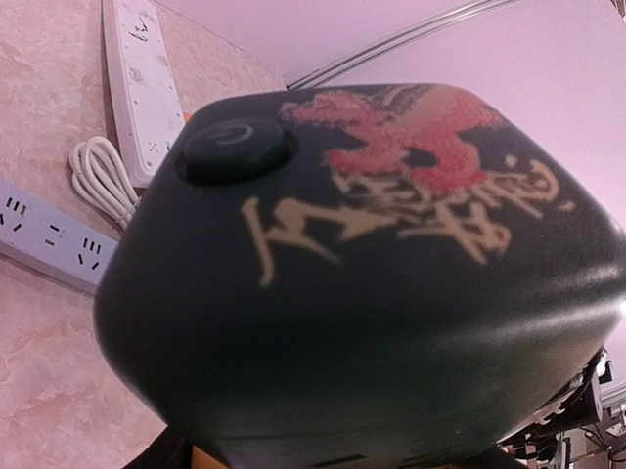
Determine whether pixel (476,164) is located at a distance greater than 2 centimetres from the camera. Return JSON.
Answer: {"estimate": true}
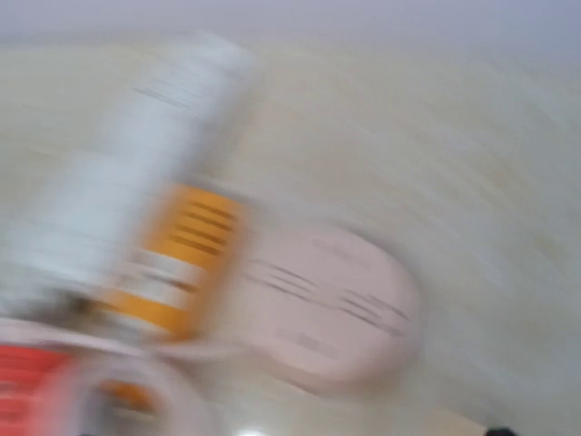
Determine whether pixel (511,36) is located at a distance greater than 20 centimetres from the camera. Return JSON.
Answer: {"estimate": true}
